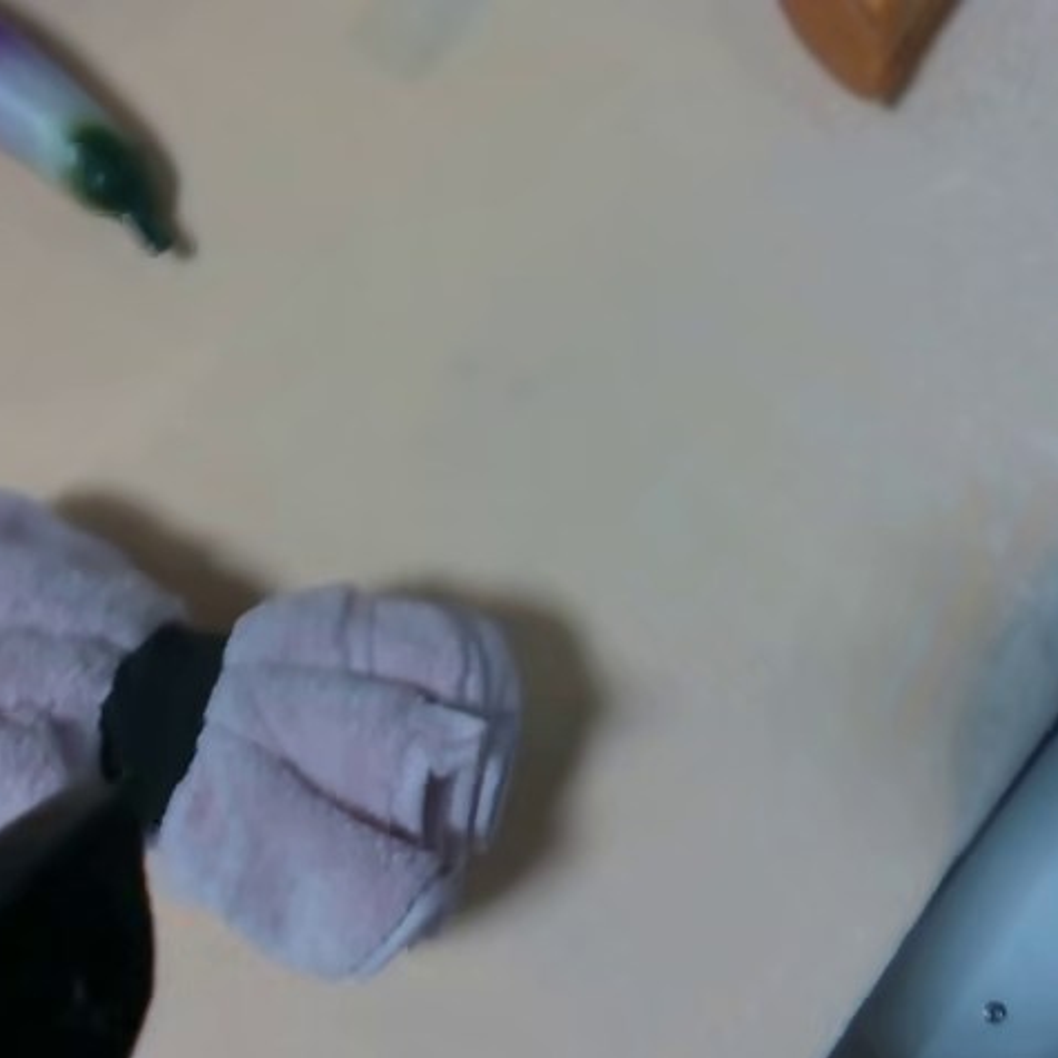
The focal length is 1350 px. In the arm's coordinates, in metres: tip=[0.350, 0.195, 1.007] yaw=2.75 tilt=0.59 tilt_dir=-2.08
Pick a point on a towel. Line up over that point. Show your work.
Towel: pixel (341, 751)
Where the gripper would land: (569, 811)
Offset right in the picture ~ -0.059 m
Offset up in the picture ~ 0.017 m
Picture right, in the arm's axes = (cos(yaw), sin(yaw)) = (cos(2.75), sin(2.75)) = (-0.924, 0.382)
Picture up, in the arm's axes = (-sin(yaw), cos(yaw)) = (-0.382, -0.924)
Move = offset right * picture right + offset up * picture up = -0.059 * (-0.924, 0.382) + 0.017 * (-0.382, -0.924) = (0.048, -0.038) m
Target = tip + move = (0.350, 0.195) + (0.048, -0.038) = (0.398, 0.157) m
Distance to move = sqrt(0.048**2 + (-0.038)**2) = 0.061 m
Lined up before moving (within 0.02 m)? 0.061 >= 0.02, so no
